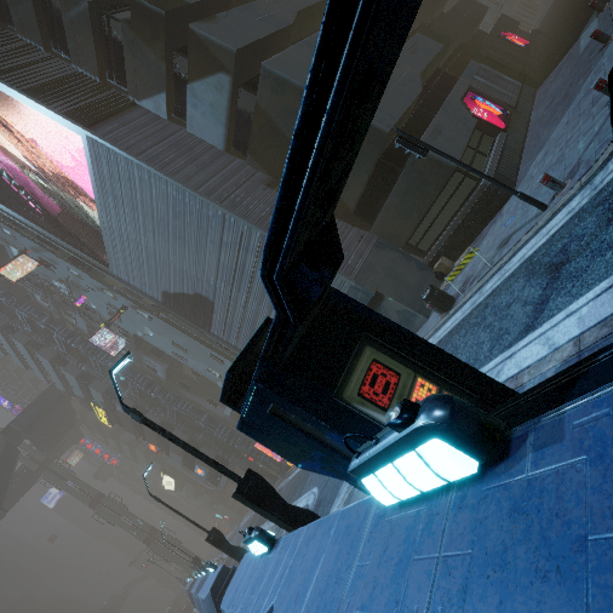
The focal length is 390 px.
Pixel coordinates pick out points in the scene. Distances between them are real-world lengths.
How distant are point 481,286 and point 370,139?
646cm

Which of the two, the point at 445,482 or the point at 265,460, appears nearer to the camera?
the point at 445,482

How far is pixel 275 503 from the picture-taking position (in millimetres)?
7963

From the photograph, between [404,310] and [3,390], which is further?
[3,390]

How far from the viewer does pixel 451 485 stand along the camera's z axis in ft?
7.37

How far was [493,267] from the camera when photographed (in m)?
10.6

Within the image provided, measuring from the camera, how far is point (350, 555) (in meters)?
3.09

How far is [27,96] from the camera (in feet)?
49.4

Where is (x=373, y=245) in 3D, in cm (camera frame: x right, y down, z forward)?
(269, -244, 1567)

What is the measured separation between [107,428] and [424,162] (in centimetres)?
6020

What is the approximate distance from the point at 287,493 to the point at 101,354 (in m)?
19.5

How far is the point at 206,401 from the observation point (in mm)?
34936

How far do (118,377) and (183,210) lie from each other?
2732 centimetres

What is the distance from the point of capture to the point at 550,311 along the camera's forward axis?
21.4ft

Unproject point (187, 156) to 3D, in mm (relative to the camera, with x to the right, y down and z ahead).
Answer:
(-4853, -6055, 15752)

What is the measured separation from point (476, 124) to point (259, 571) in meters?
16.7

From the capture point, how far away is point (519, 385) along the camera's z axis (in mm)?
6137

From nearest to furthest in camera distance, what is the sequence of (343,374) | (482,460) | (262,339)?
(482,460) → (343,374) → (262,339)

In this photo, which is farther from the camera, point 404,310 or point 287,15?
point 287,15

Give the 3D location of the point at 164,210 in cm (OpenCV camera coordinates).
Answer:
(-596, -401, 1618)

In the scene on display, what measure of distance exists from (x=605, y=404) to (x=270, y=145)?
1566cm

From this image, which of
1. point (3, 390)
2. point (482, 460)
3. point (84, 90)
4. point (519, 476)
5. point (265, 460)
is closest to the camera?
point (519, 476)

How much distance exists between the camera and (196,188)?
14.8 meters
